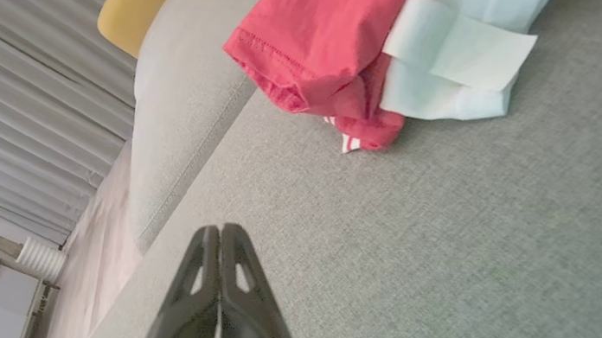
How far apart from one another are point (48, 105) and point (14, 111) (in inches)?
12.17

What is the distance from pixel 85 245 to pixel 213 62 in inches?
106.94

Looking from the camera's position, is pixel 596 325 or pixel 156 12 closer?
pixel 596 325

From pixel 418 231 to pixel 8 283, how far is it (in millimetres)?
3250

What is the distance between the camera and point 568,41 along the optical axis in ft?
0.604

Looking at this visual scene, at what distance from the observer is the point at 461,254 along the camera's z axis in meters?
0.170

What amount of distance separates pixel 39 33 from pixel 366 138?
12.710 feet

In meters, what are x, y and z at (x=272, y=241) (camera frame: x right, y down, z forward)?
(-0.017, 0.043, 0.253)

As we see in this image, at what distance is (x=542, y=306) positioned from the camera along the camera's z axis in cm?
14.4

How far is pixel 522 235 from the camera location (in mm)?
158

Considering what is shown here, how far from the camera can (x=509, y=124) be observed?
7.22 inches

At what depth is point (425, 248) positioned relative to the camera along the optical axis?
18.1 centimetres

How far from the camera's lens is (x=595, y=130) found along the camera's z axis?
16.0 centimetres

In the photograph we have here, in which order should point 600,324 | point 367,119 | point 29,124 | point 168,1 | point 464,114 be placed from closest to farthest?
point 600,324 < point 464,114 < point 367,119 < point 168,1 < point 29,124

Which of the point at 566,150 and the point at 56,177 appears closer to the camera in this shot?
the point at 566,150

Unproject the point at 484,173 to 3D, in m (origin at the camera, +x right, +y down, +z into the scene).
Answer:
(0.069, 0.002, 0.180)

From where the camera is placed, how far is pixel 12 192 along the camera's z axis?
360.1cm

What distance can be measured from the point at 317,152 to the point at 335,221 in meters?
0.057

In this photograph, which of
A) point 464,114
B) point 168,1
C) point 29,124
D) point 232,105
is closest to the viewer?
point 464,114

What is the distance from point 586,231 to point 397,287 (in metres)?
0.065

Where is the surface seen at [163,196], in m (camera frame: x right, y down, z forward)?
(-0.224, 0.044, 0.669)

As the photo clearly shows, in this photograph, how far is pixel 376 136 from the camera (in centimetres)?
21.5
